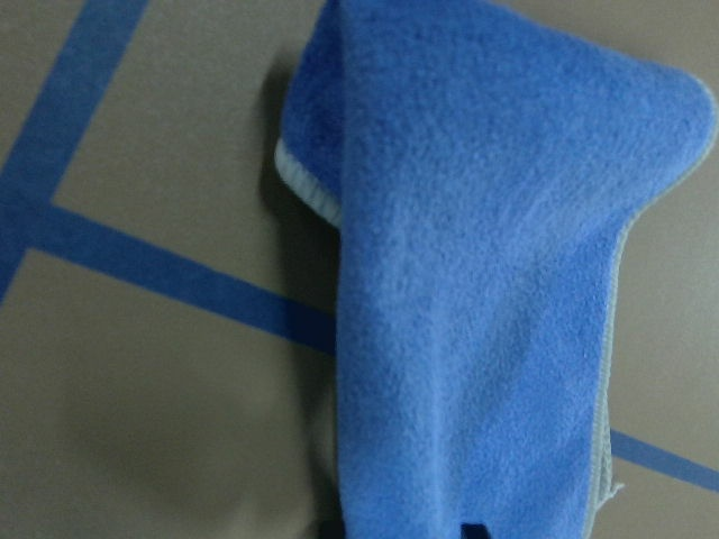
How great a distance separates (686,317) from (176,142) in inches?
8.50

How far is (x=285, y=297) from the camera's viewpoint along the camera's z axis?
0.137m

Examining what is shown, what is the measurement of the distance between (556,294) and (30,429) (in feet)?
0.495

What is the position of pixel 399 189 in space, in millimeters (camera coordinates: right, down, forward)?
(8, -17, 111)

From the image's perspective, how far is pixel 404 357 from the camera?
124 millimetres

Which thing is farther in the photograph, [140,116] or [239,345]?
[239,345]

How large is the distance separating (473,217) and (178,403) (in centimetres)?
8.7

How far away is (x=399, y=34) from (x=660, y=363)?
7.44 inches

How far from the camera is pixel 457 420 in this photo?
6.23 inches

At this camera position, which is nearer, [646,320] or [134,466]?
[134,466]

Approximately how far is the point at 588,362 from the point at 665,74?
3.82 inches

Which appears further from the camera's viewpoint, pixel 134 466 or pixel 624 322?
pixel 624 322

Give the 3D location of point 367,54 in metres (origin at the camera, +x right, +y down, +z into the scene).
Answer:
(0.001, -0.042, 0.102)

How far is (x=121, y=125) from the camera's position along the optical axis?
4.42 inches

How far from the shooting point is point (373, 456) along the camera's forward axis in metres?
0.129

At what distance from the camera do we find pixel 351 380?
12.4cm

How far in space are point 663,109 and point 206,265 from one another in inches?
4.91

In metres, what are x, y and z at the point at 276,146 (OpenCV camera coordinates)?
(-0.021, -0.030, 0.128)

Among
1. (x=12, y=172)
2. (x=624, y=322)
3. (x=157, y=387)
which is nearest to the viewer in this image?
(x=12, y=172)

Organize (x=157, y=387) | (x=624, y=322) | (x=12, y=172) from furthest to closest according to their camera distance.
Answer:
(x=624, y=322) > (x=157, y=387) > (x=12, y=172)

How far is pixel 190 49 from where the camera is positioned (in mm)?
116

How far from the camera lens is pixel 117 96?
0.111m

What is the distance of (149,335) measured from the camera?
0.405 feet
